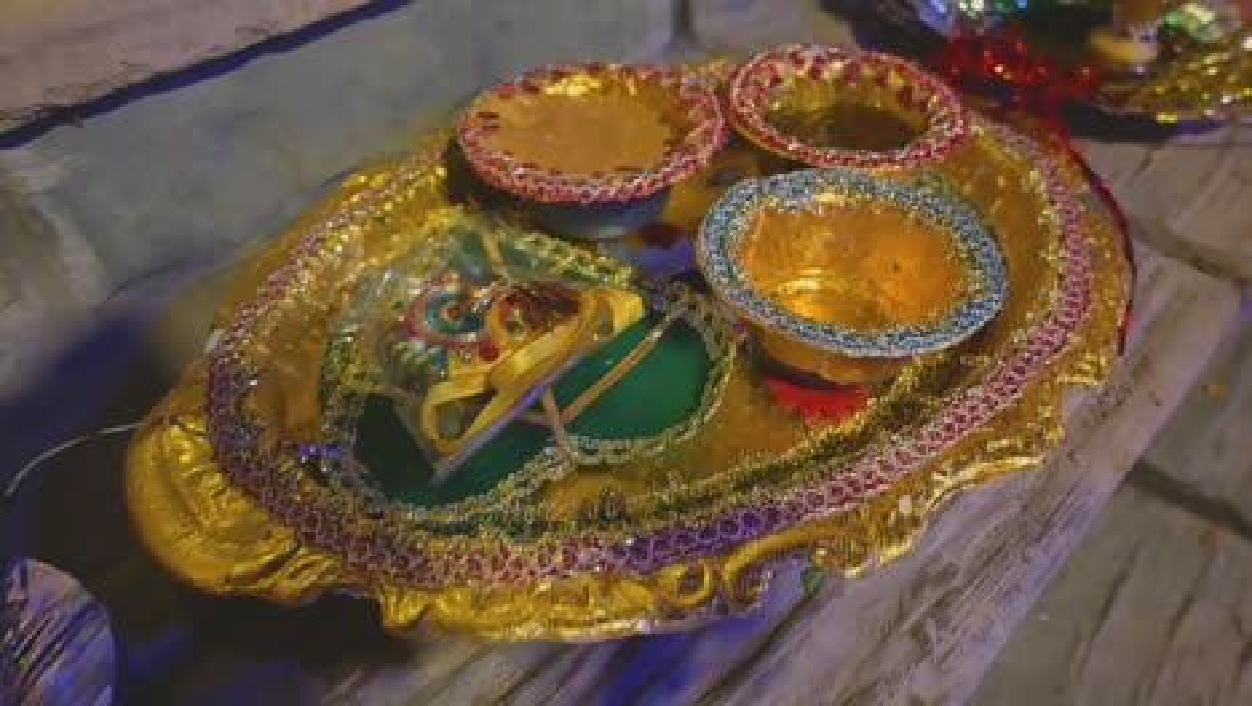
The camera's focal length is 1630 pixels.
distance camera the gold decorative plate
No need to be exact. Around 52 cm.
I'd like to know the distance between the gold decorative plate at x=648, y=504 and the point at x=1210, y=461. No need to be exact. Around 33 cm.
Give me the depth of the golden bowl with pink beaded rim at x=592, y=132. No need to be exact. Around 61 cm.
